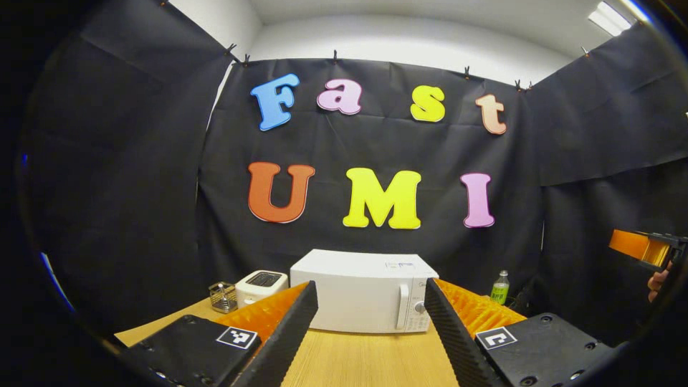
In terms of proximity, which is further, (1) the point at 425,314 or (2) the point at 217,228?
(2) the point at 217,228

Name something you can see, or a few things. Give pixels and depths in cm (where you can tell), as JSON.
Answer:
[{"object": "white toaster", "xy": [261, 286], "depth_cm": 60.7}, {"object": "small metal rack", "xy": [223, 295], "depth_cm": 60.0}, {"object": "wooden table", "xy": [363, 374]}, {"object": "white microwave", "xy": [365, 292], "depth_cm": 56.9}]

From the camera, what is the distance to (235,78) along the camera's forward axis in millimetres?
1079

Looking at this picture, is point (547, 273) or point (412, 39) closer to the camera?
point (547, 273)

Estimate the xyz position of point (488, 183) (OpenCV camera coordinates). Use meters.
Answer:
(0.703, -0.053, 0.959)

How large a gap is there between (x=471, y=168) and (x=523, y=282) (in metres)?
0.790

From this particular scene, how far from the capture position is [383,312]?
0.567m

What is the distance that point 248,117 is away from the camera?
106.8cm

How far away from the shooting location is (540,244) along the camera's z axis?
87.7cm

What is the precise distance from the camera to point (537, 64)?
1.238m

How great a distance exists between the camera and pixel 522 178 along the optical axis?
0.951 m

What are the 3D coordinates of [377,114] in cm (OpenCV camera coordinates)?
(15.7, -44.6, 106.4)

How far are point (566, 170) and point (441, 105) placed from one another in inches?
31.19

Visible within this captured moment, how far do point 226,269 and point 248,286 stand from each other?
0.521 m

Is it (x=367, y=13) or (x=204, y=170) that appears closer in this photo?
(x=204, y=170)

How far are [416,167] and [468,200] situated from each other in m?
0.306

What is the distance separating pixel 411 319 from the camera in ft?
1.803

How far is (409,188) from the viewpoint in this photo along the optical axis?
1.008 metres
